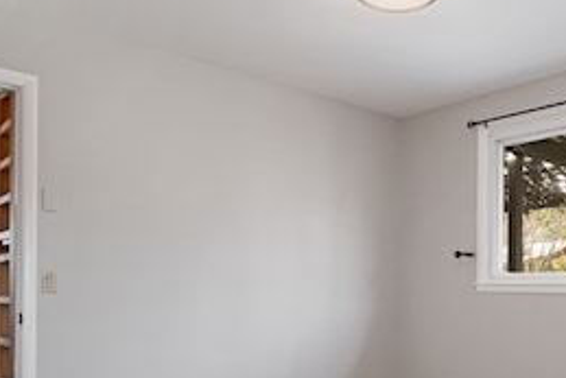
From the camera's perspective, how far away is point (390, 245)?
16.1 feet

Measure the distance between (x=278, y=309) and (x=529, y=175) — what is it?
194 centimetres

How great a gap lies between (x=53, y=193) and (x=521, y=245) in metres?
2.84

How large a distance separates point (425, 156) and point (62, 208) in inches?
101

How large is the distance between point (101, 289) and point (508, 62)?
268 centimetres

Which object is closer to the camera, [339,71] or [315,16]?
[315,16]

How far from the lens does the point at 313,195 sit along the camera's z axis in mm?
4542

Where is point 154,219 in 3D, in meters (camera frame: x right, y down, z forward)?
(-0.71, 0.20, 3.85)

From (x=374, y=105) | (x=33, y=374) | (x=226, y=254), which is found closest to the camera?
(x=33, y=374)

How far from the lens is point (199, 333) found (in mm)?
3913

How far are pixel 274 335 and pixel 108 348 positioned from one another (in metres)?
1.08

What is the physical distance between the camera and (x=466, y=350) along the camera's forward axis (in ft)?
13.9

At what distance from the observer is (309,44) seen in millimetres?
3761

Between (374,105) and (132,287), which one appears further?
(374,105)

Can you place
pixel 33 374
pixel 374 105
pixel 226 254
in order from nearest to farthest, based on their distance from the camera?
1. pixel 33 374
2. pixel 226 254
3. pixel 374 105

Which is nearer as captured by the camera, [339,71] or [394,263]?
[339,71]

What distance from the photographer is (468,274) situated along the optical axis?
433cm

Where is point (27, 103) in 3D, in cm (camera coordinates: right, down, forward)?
(-123, -39, 356)

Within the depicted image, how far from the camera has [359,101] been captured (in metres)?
4.75

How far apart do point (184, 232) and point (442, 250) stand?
1.87 meters

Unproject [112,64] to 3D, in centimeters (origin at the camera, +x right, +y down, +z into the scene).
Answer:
(-89, -64, 385)

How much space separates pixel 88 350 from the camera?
139 inches

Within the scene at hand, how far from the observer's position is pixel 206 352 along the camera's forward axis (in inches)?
154
